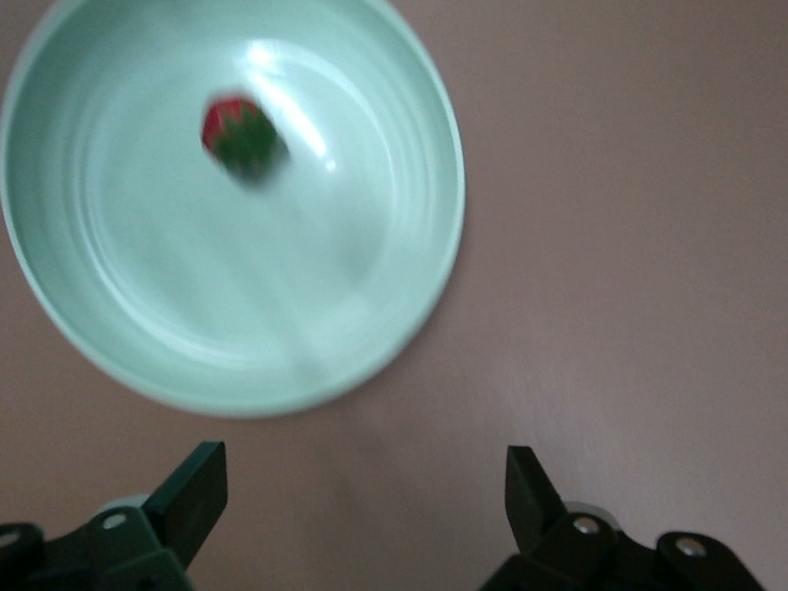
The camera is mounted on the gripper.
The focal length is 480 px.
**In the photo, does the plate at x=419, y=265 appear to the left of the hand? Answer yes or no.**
no

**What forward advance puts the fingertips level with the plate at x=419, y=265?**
6.1 cm along the approach axis.

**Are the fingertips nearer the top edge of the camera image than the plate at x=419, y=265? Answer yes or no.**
No.

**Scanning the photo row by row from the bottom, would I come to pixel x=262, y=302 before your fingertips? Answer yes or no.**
No.

